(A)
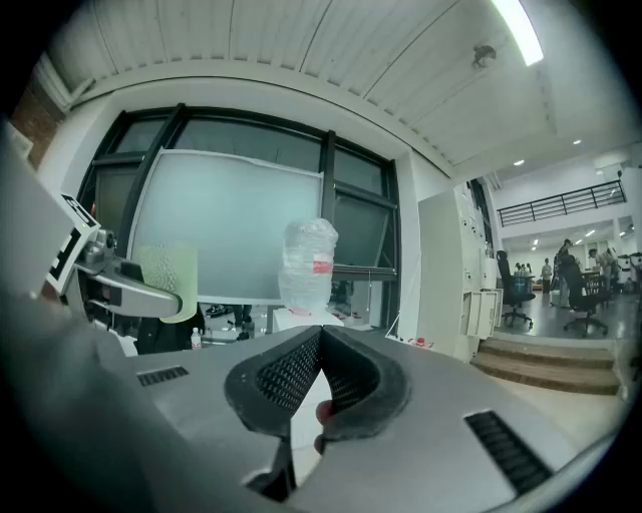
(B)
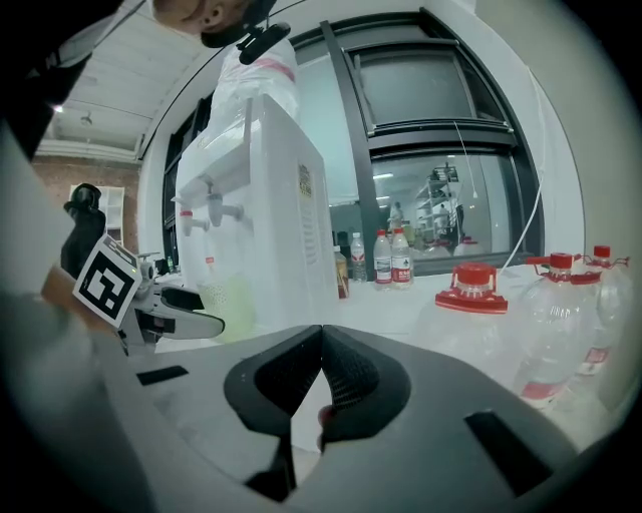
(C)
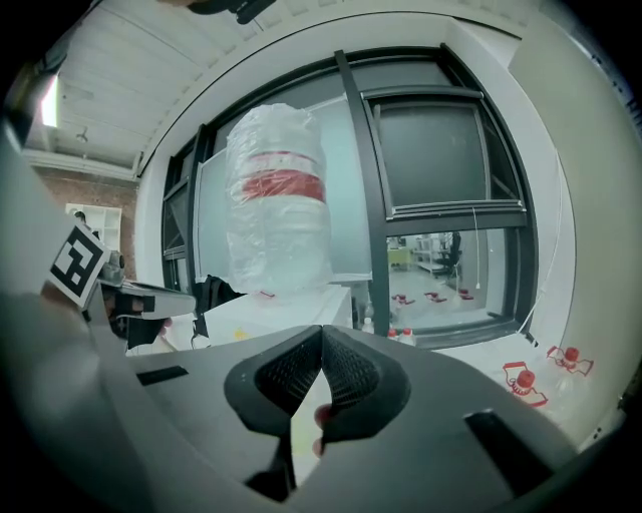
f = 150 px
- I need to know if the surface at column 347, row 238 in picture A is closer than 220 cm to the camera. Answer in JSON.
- {"answer": true}
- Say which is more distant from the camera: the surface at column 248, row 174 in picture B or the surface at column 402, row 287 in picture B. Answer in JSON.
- {"answer": "surface at column 402, row 287 in picture B"}
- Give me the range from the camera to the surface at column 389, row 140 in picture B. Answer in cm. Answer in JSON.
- {"answer_cm": 60}
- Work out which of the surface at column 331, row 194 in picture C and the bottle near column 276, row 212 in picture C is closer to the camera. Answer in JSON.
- {"answer": "bottle near column 276, row 212 in picture C"}
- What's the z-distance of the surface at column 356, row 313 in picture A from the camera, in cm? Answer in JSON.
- {"answer_cm": 185}
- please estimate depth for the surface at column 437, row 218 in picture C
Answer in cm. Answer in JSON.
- {"answer_cm": 62}
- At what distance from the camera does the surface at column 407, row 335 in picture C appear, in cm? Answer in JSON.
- {"answer_cm": 54}
